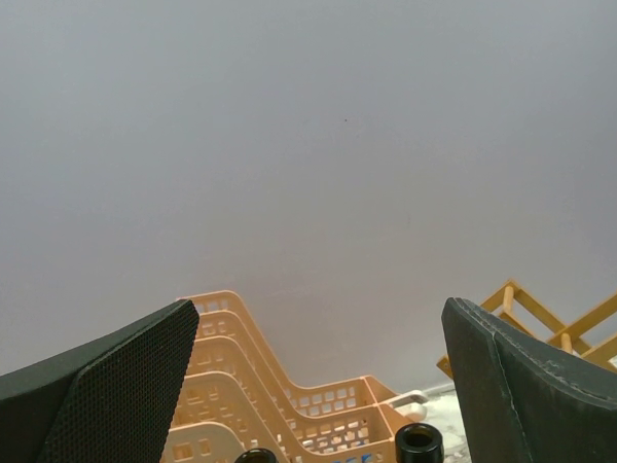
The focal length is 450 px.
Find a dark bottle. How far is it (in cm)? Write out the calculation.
Location: (419, 437)
Edge pixels: (397, 458), (443, 458)
Size in the image = 443 - 397 = 46 px
Actual size ~ 2.8 cm
Depth = focal length * actual size / size in the image = 450 * 2.8 / 46 = 27.4 cm
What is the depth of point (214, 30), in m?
0.597
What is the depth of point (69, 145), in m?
0.592
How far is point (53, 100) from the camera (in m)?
0.575
